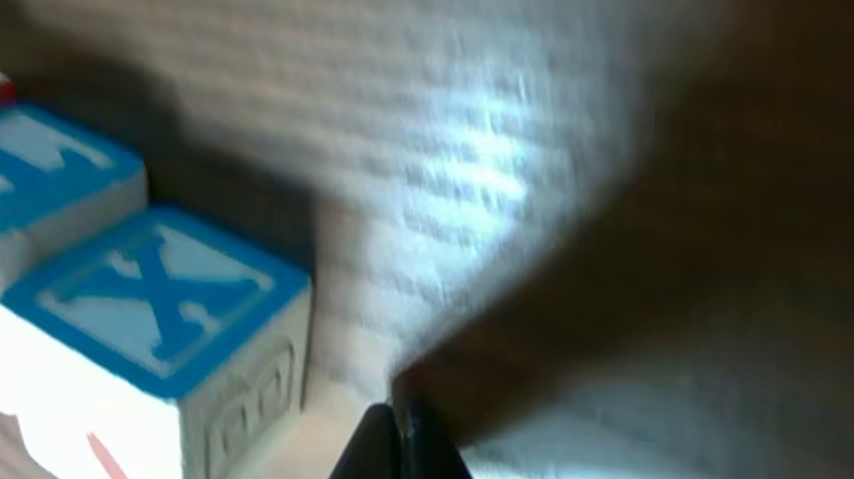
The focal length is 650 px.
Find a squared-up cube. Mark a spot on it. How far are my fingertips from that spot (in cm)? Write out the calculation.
Where the fingertips would meet: at (391, 458), depth ≈ 9.5 cm
Squared-up cube: at (174, 306), depth ≈ 8.3 cm
Forward = object depth − fingertip depth = 8.3 − 9.5 = -1.2 cm
Right of the fingertips ≈ -2.8 cm
Down from the fingertips ≈ -2.4 cm
Distance = √(forward² + right² + down²) = √((-1.2)² + (-2.8)² + (-2.4)²) = 3.9 cm
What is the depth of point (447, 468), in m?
0.073
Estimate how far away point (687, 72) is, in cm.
5.9
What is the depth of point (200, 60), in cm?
8.5
